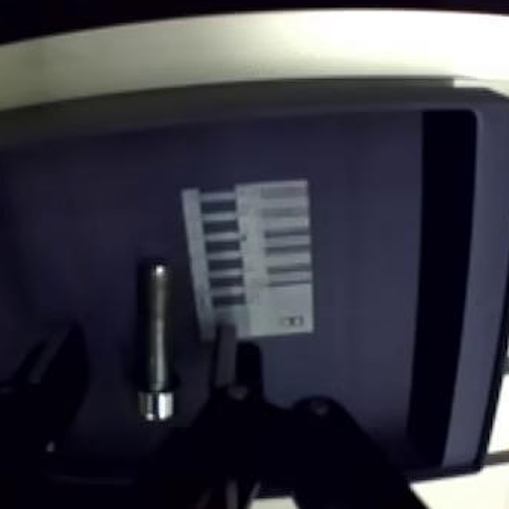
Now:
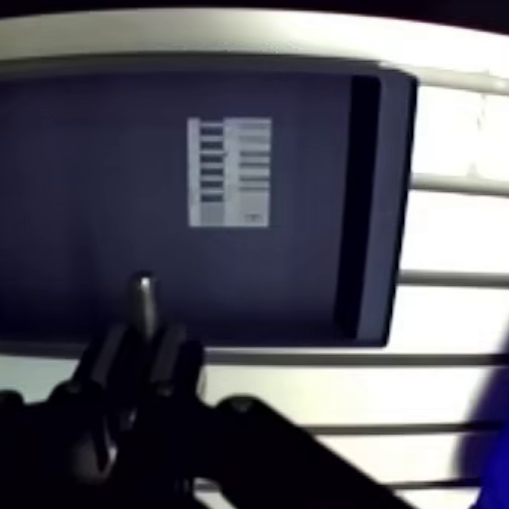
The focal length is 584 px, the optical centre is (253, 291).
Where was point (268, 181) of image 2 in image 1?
[310, 269]
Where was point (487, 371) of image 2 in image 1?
out of view
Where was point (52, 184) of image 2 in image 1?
[1, 297]
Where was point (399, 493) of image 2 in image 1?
out of view
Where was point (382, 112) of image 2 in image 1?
[480, 163]
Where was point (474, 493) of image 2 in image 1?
out of view
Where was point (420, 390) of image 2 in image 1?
[508, 486]
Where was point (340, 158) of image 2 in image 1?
[411, 226]
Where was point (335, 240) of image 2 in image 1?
[407, 337]
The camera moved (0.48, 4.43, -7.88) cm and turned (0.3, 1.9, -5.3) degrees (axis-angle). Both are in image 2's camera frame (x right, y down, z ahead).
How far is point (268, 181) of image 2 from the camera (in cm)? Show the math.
In image 1: (310, 269)
Lens distortion: small
Without the rotation = (310, 269) rotated by (-0.3, -1.9, 5.3) degrees = (292, 277)
Disparity in y = 277 - 181 = 96 px
Pixels from centre = 277 - 291 = -14 px
Depth = (focal length · move down - pixels from centre · move ahead) / disparity = (584 · 4.43 - (-14) · (-7.88)) / 96 = (2587.12 - 110.32) / 96 = 2476.8 / 96 = 25.8 cm
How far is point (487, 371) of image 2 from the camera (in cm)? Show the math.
In image 1: out of view, so can't triangulate
Depth ≈ 31.3 cm
